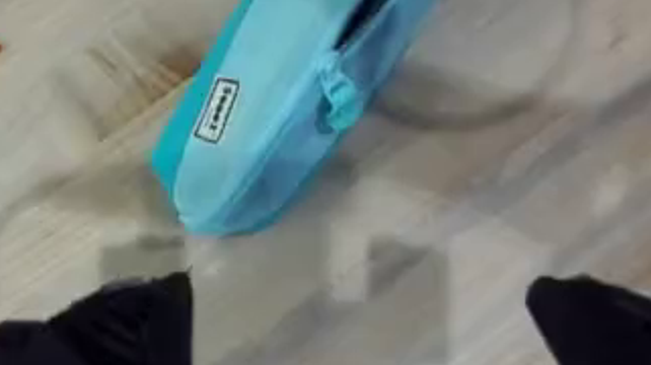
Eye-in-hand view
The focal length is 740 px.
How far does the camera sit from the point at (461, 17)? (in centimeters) 43.9 cm.
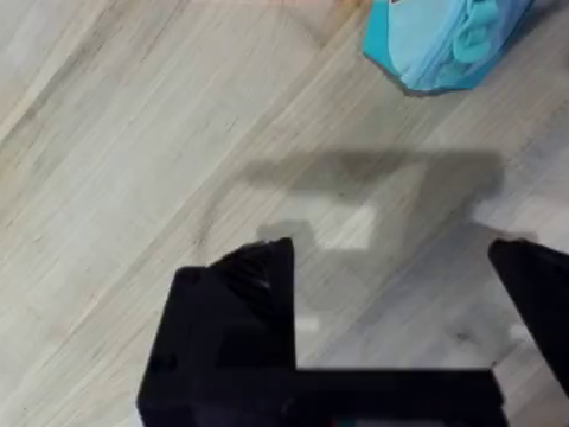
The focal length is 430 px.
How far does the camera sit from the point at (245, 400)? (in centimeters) 10.3 cm.
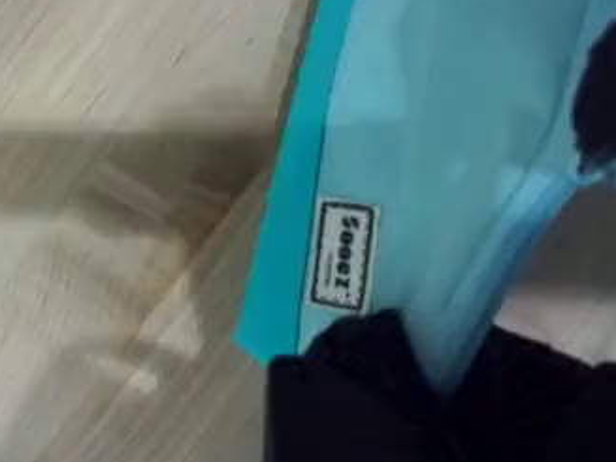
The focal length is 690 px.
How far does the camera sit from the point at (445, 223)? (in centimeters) 18.1 cm.
